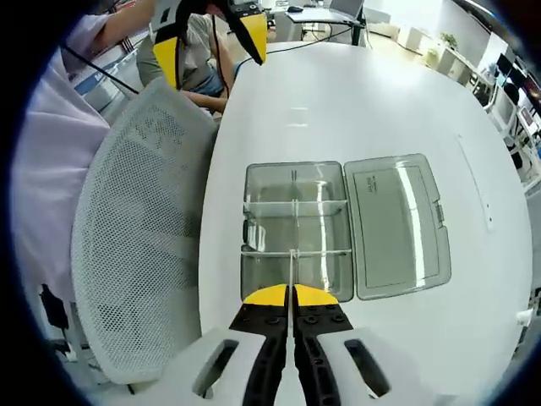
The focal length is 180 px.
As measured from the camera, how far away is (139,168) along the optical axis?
0.192 meters

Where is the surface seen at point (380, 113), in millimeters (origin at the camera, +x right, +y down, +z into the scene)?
(204, -191, 296)

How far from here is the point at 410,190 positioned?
17.0cm

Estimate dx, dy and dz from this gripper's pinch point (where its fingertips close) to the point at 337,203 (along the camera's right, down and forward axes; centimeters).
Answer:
(4.8, -5.8, 6.0)

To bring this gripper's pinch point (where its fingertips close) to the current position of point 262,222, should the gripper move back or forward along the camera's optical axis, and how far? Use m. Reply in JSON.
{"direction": "forward", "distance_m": 0.074}

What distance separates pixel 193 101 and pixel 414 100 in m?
0.901

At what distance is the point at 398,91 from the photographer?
331 mm

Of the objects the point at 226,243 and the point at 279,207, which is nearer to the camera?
the point at 279,207

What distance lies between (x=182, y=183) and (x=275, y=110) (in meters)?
0.216

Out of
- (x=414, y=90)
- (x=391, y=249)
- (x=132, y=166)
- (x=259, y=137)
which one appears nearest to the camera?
(x=391, y=249)

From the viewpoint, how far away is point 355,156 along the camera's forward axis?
261 mm

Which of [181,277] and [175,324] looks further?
[181,277]

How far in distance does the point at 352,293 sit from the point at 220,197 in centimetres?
21.6

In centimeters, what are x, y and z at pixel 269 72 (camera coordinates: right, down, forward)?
(-3.6, -34.8, 37.1)

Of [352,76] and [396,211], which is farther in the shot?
[352,76]

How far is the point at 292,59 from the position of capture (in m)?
0.396

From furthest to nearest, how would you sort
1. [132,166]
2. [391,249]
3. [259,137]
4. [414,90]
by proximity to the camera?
[414,90], [259,137], [132,166], [391,249]

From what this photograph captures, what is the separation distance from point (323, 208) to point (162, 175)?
0.236 meters

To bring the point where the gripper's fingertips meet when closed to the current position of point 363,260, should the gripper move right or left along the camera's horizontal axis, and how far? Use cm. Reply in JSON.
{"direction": "right", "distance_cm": 7.3}

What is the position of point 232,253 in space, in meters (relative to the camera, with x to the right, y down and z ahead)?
(-0.067, 0.063, 0.223)

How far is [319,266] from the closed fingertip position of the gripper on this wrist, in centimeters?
5.4

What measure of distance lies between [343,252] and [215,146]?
0.267 meters

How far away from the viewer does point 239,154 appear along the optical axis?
0.277 metres

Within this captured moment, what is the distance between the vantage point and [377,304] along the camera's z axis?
18.3cm

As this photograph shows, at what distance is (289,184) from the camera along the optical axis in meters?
0.230

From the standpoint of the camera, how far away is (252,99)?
329 mm

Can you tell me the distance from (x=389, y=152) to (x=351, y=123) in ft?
0.289
